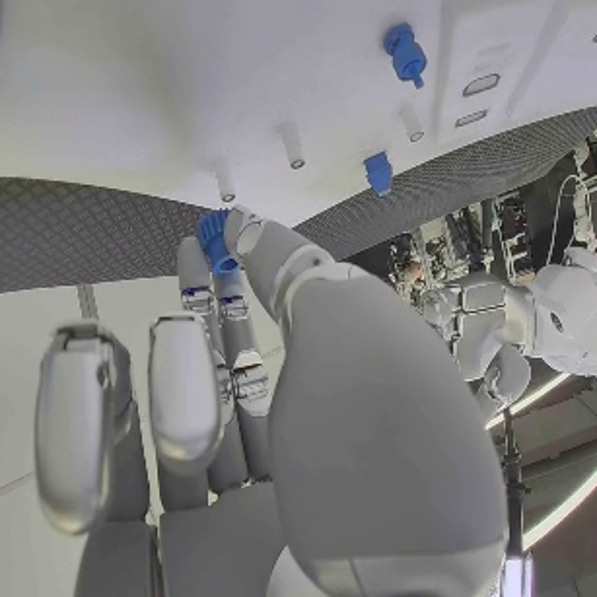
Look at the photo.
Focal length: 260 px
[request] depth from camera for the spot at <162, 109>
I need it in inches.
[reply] I'd say 3.1 inches.
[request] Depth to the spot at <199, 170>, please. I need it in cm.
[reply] Looks like 12.4 centimetres.
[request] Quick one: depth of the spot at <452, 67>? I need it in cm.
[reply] Approximately 10.7 centimetres.
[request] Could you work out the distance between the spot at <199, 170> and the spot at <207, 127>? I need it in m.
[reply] Around 0.029 metres.
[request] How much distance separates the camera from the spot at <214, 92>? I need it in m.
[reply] I'd say 0.083 metres.
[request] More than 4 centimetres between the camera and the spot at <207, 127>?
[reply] yep
